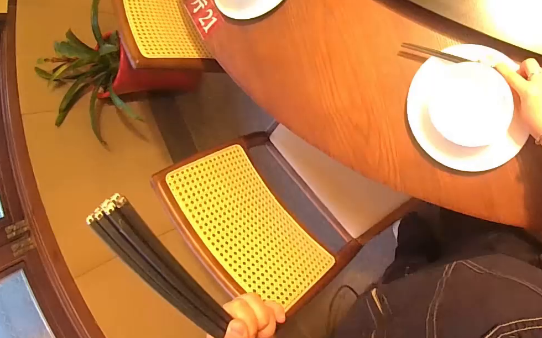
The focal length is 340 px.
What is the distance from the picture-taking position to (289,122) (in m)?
0.586

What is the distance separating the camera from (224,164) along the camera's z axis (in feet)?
2.610

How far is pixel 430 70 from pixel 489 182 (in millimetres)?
193

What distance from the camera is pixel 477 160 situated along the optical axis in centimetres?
43.1

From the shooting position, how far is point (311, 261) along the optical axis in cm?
73.6

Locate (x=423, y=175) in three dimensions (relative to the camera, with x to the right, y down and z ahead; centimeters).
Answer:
(23.1, 0.7, 48.0)

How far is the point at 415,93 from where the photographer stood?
44.7 cm

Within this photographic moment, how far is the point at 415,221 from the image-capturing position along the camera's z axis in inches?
46.90

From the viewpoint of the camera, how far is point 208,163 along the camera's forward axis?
0.765m

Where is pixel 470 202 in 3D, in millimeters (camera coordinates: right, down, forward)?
(297, 47, 446)

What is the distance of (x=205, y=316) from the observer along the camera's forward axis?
0.804 feet

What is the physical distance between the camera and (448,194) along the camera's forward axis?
462mm

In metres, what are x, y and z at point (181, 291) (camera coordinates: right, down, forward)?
(-0.070, 0.084, 0.232)
